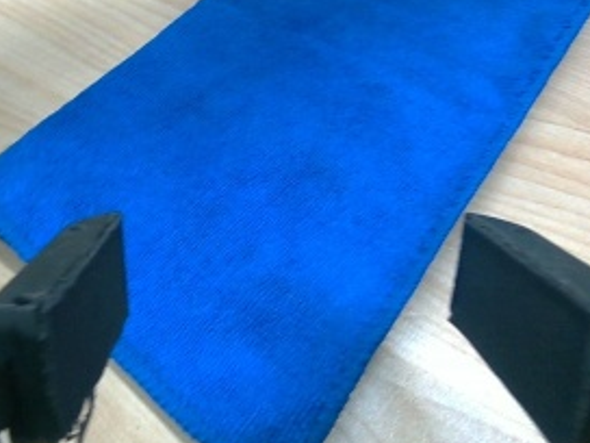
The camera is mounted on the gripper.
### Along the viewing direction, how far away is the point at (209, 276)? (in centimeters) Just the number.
15.1

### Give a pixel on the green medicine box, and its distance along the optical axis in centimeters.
not in this picture

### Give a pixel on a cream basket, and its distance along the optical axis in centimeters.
not visible

